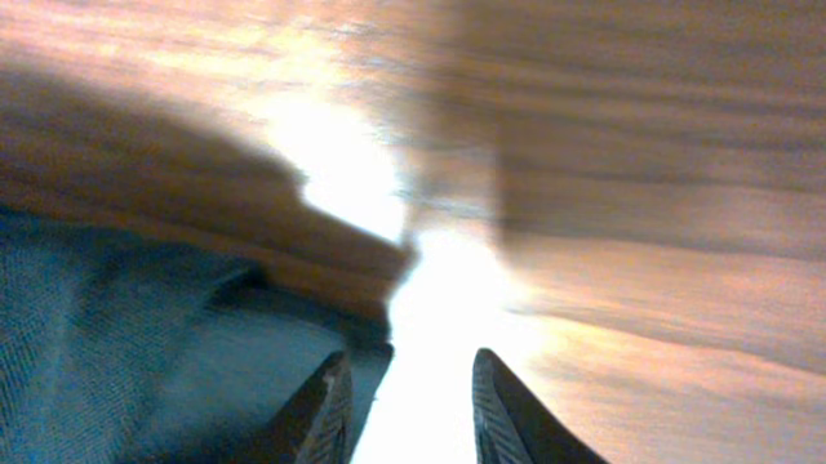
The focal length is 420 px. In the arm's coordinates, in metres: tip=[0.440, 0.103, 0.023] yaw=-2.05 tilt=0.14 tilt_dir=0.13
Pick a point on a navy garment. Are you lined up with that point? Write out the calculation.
Navy garment: pixel (161, 352)
Going straight down, the gripper lands at: (419, 305)
Gap right in the picture ~ -0.073 m
Gap up in the picture ~ -0.009 m
Picture right, in the arm's axes = (cos(yaw), sin(yaw)) = (cos(-2.05), sin(-2.05)) = (-0.461, -0.887)
Picture up, in the arm's axes = (-sin(yaw), cos(yaw)) = (0.887, -0.461)
Move = gap right * picture right + gap up * picture up = -0.073 * (-0.461, -0.887) + (-0.009) * (0.887, -0.461) = (0.026, 0.069) m
New position = tip + move = (0.440, 0.103) + (0.026, 0.069) = (0.466, 0.172) m
Distance to move = sqrt(0.026**2 + 0.069**2) = 0.074 m
Lined up (within 0.02 m)? 0.074 >= 0.02, so no
